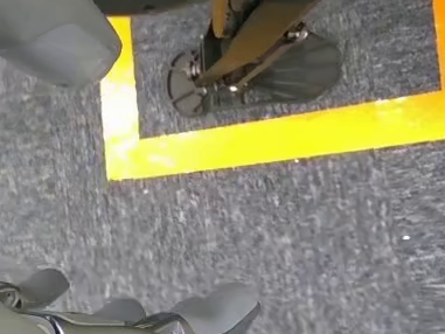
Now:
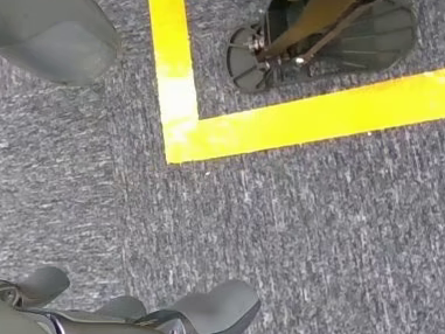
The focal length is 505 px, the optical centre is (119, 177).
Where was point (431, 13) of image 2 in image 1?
[355, 51]
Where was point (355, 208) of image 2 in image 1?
[281, 231]
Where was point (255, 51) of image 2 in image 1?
[192, 77]
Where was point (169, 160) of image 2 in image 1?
[110, 177]
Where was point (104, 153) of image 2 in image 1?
[47, 167]
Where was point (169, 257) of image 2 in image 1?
[107, 272]
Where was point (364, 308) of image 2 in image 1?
[286, 327]
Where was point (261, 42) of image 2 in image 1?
[197, 69]
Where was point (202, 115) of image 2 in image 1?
[143, 134]
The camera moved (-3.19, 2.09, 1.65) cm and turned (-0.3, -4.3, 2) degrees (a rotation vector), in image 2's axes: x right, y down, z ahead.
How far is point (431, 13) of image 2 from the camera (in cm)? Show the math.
In image 1: (355, 51)
Lens distortion: small
Corrected for the turn = (355, 51) rotated by (0.3, 4.3, -2) degrees = (398, 34)
Shift in x = 398 - 431 = -33 px
Pixels from centre = 398 - 119 = 279 px
Depth = (focal length × move right - pixels from centre × move ahead) / shift = (505 × (-3.19) - 279 × 1.65) / (-33) = (-1610.95 - 460.35) / (-33) = -2071.3 / (-33) = 62.8 cm
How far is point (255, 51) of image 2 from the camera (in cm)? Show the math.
In image 1: (192, 77)
Lens distortion: small
Corrected for the turn = (192, 77) rotated by (0.3, 4.3, -2) degrees = (228, 70)
Shift in x = 228 - 255 = -27 px
Pixels from centre = 228 - 119 = 109 px
Depth = (focal length × move right - pixels from centre × move ahead) / shift = (505 × (-3.19) - 109 × 1.65) / (-27) = (-1610.95 - 179.85) / (-27) = -1790.8 / (-27) = 66.3 cm
